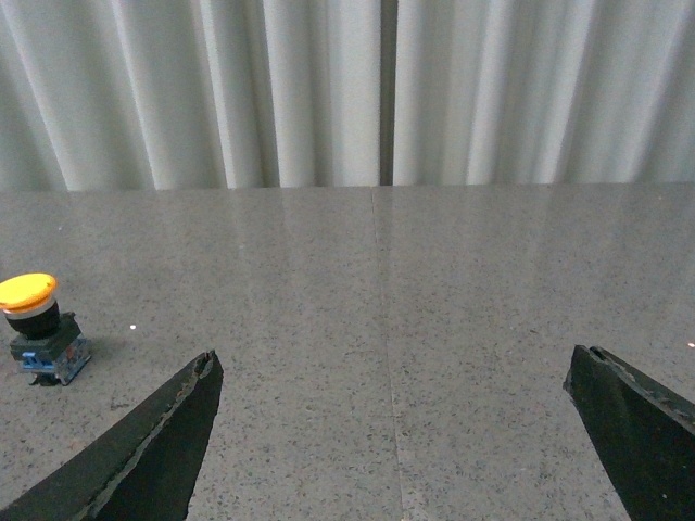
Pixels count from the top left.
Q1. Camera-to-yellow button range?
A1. Approximately 29.0 cm.

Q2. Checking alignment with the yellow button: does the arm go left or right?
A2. For the yellow button, it's left.

